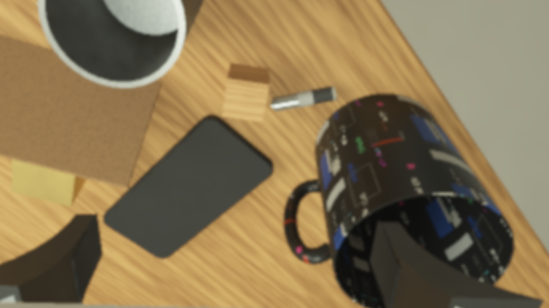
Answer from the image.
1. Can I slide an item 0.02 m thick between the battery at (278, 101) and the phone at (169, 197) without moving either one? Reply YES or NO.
YES
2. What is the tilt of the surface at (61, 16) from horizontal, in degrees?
90
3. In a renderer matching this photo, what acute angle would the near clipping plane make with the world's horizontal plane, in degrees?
34
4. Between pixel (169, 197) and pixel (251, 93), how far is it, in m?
0.12
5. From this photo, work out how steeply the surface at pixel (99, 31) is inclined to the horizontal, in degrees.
90
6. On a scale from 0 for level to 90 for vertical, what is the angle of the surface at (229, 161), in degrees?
0
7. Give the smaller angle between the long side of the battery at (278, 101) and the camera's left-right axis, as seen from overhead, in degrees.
11
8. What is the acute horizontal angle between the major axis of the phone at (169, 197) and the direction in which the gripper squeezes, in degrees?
48
